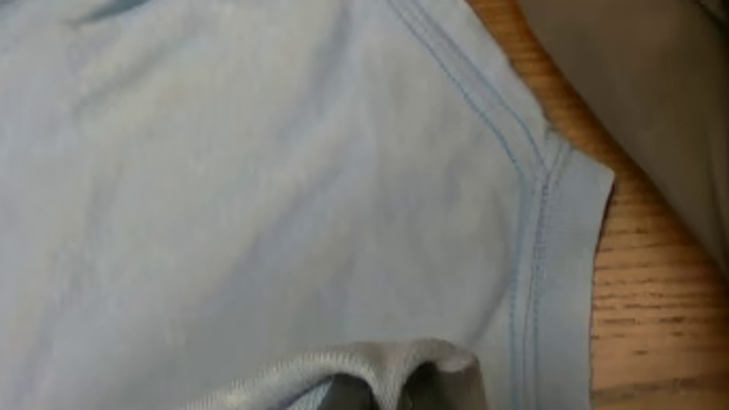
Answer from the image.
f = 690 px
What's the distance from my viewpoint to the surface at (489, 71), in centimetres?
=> 23.1 cm.
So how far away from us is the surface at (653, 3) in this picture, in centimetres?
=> 16.1 cm.
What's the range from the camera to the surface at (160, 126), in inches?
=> 10.7 in.
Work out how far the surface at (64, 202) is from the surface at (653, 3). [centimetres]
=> 22.4 cm.
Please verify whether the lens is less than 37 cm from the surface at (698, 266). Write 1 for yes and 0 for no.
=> 1
